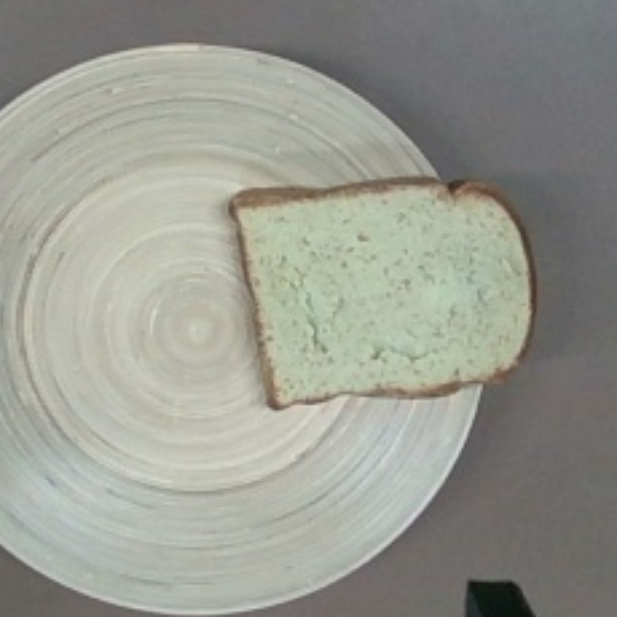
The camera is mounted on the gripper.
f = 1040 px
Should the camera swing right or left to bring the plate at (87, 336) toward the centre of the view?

left

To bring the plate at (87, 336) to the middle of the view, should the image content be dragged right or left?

right

